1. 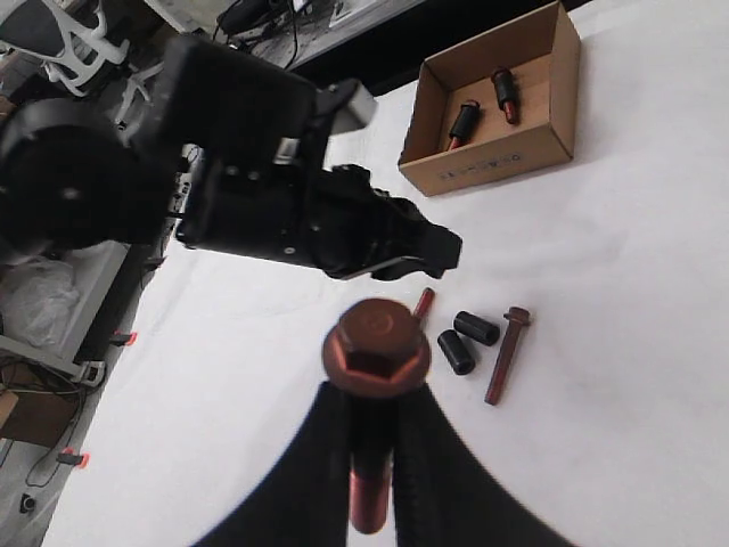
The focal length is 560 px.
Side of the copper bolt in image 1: right.
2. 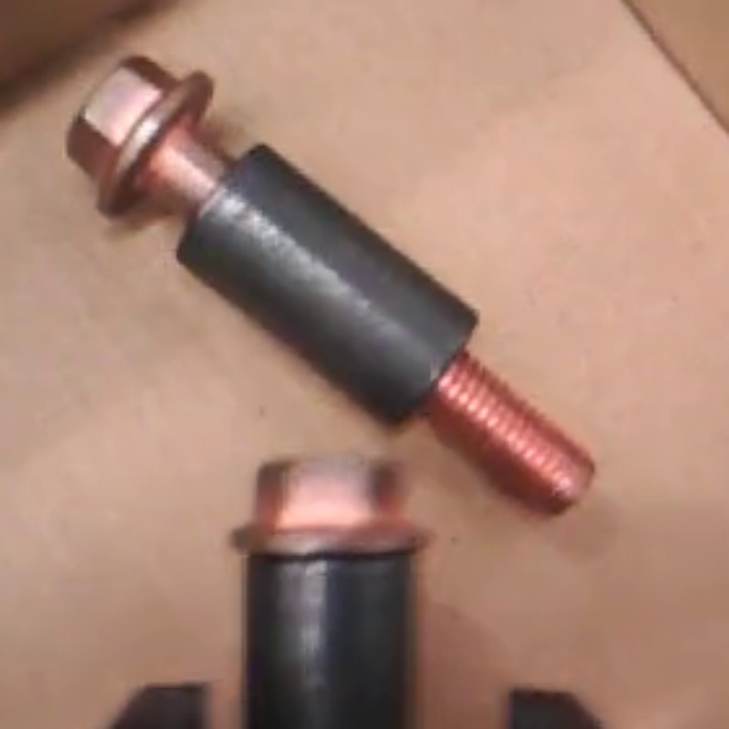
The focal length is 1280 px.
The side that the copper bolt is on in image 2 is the left.
